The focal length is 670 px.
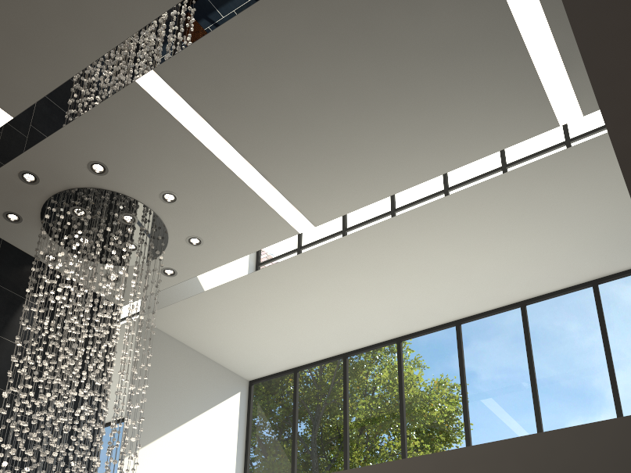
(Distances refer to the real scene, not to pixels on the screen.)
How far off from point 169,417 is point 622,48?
7911 millimetres

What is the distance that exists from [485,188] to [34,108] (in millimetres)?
4154

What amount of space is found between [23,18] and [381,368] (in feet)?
19.1

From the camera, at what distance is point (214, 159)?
6.60 meters

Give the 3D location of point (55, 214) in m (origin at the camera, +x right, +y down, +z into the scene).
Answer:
(-2.68, -0.20, 7.25)

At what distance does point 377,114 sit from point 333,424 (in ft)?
15.2

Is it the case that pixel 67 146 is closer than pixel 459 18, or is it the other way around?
pixel 459 18

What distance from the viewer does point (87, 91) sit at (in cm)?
602

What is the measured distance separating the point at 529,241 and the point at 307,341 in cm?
337

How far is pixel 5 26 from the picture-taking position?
5561 millimetres

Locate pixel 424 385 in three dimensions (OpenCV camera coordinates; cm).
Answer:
(142, 191, 860)

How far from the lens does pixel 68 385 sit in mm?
5779

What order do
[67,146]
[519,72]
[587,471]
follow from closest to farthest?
[587,471]
[519,72]
[67,146]

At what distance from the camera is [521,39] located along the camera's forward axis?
219 inches

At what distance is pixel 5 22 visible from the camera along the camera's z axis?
5.53 m

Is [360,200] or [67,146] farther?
[360,200]

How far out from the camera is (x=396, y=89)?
5.94 m

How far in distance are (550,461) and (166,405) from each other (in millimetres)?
5384

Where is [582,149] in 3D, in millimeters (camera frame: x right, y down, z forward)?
(2431, -762, 6432)

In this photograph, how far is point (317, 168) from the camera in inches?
263

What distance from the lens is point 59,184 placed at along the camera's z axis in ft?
22.7

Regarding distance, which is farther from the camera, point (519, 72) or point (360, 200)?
point (360, 200)

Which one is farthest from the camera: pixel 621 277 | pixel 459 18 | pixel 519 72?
pixel 621 277
